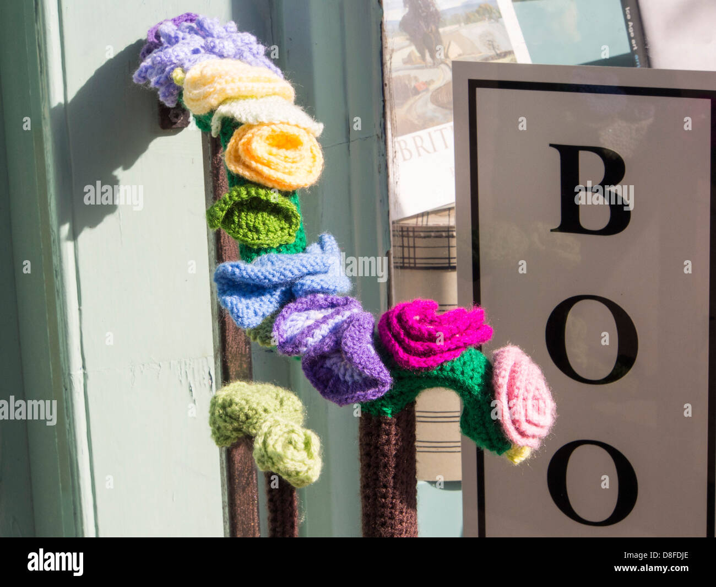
Q1. What's the physical length of the pink crocheted rose at (431,333)? Give it in cm.
A1. The real-world length of the pink crocheted rose at (431,333) comes to approximately 5.9 centimeters.

Q2. How long is the crocheted flower garland at (313,271) at its longest point? Give it in cm.
A2. Lengthwise, the crocheted flower garland at (313,271) comes in at around 32.1 centimeters.

Q3. Please work out how wide the purple crocheted bloom at (196,50) is. Give it in cm.
A3. The breadth of the purple crocheted bloom at (196,50) is about 7.9 centimeters.

Q4. Can you tell me which is farther away, the purple crocheted bloom at (196,50) or the pink crocheted rose at (431,333)?
A4. Of the two, the purple crocheted bloom at (196,50) and the pink crocheted rose at (431,333), the farther is the purple crocheted bloom.

